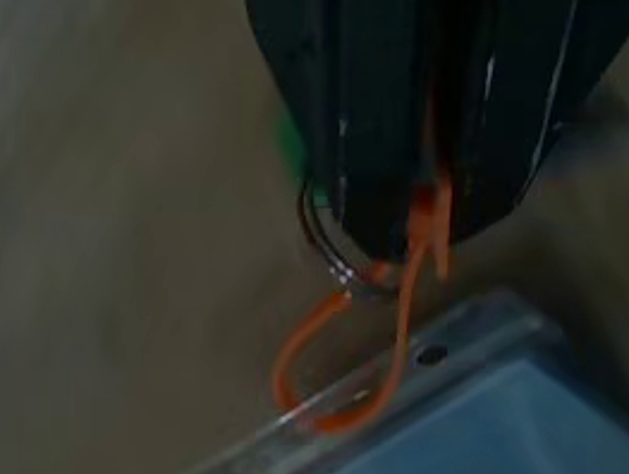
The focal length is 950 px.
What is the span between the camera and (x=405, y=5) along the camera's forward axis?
0.070 metres

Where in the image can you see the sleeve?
(472, 444)

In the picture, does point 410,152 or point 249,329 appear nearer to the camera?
point 410,152

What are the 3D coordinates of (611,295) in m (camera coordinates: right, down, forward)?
(0.052, 0.010, 0.163)

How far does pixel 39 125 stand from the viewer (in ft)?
0.430

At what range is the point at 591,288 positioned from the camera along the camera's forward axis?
0.528 feet

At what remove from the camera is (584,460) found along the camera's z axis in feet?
0.638

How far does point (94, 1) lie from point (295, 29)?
5.4 cm

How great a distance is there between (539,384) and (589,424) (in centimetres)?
2.1

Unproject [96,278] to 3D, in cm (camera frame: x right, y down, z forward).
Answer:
(-3.4, 0.7, 14.9)

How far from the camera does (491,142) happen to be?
8.1 cm

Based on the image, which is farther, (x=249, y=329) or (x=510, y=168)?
(x=249, y=329)

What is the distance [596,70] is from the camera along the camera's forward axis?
0.076 m

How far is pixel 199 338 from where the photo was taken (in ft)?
0.514

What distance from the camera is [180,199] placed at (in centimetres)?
14.0

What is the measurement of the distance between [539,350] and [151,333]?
0.221 ft

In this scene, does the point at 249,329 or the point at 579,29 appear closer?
the point at 579,29
